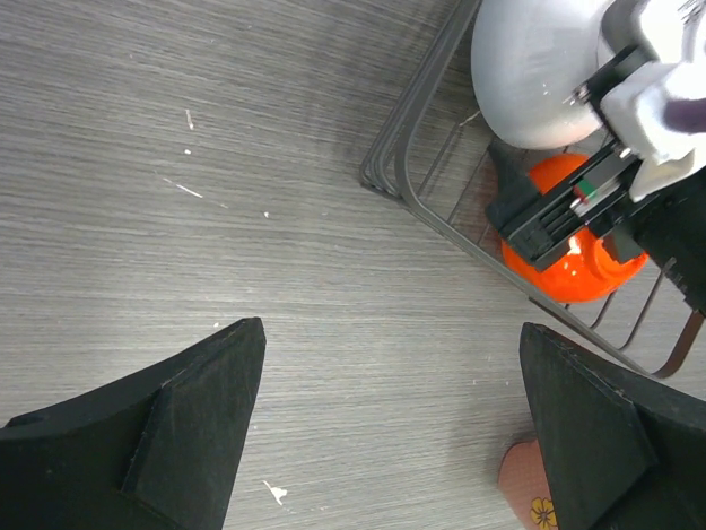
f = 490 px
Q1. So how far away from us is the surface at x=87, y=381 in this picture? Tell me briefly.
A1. Looks like 283mm.

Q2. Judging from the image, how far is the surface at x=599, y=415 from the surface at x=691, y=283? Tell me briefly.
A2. 120mm

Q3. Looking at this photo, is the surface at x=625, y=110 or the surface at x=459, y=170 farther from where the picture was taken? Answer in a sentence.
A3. The surface at x=459, y=170 lies farther out.

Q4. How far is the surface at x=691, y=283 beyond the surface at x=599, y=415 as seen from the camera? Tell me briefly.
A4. Just about 85mm.

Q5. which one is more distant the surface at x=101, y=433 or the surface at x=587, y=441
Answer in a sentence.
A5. The surface at x=587, y=441 is further away.

